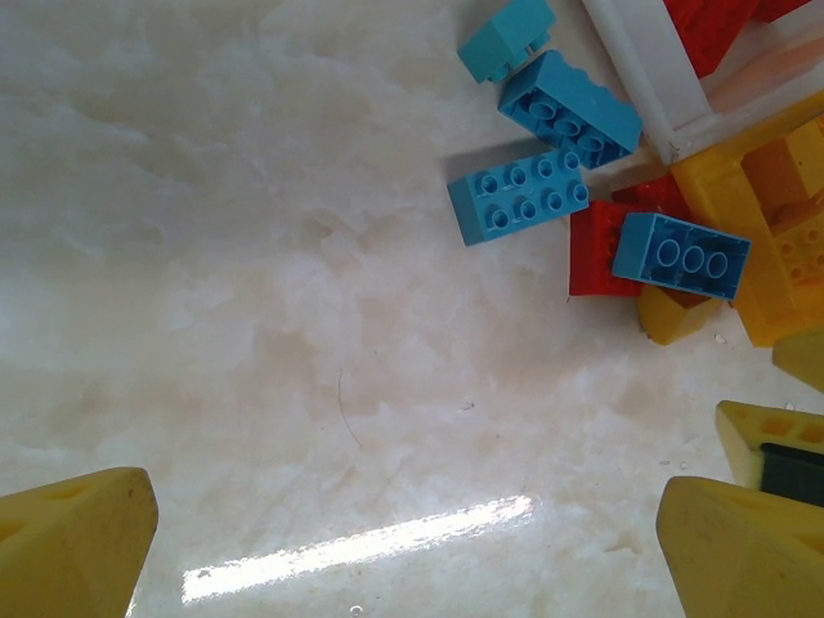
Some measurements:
In the camera image, with column numbers increasing rightward, does the red lego @ (708, 25) have a larger or smaller column number than the gripper?
Larger.
If a crop box centered on the red lego @ (708, 25) were slid until it was centered on the blue brick @ (554, 99), would it slide left or right?
Left.
